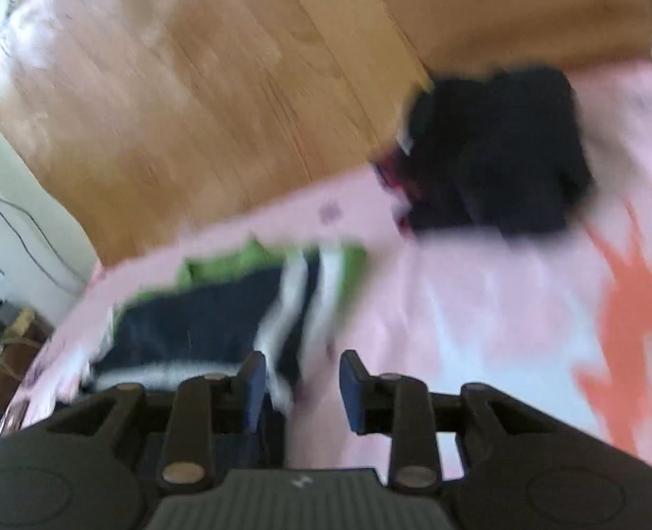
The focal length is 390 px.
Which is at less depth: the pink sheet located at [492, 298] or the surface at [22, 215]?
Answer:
The pink sheet located at [492, 298].
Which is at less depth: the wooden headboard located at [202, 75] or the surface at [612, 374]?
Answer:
The surface at [612, 374].
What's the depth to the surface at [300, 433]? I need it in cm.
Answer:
Around 22.2 cm.
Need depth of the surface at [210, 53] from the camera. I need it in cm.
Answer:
Around 42.2 cm.
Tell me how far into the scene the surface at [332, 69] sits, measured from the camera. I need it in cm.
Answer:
Around 41.9 cm.
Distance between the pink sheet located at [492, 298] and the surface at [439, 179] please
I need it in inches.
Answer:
Around 4.1 in.
